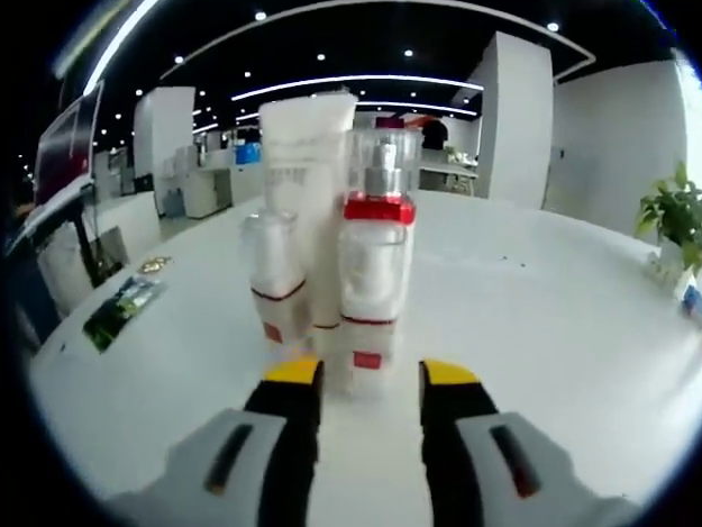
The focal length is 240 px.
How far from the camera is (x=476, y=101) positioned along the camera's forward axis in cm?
406.1

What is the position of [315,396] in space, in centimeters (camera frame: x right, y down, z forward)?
(-1.4, 4.8, 7.6)

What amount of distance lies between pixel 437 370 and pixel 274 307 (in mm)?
90

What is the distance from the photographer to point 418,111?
476.8 cm

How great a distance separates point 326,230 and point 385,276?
5.0cm

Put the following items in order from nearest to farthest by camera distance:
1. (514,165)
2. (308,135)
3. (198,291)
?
(308,135) → (198,291) → (514,165)

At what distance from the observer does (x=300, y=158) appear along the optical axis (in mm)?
118

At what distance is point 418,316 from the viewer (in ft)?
0.744

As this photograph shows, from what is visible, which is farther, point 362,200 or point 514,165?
point 514,165

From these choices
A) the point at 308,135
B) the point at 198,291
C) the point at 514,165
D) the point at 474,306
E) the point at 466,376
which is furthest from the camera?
the point at 514,165

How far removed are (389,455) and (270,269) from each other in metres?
0.133

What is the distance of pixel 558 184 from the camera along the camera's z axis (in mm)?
1965

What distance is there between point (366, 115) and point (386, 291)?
19.330 ft

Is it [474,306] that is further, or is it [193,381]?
[474,306]

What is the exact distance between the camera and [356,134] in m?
0.110

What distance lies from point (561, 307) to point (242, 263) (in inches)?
17.90

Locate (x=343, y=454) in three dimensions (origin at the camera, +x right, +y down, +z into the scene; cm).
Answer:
(-0.8, 11.8, 11.0)

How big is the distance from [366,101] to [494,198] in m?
4.541

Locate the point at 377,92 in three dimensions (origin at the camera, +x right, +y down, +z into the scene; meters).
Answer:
(0.581, -4.194, 4.651)

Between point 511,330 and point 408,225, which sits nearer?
point 408,225

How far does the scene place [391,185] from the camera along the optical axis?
0.112 meters

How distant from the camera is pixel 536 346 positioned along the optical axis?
0.556ft

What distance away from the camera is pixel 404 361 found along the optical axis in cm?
17.8
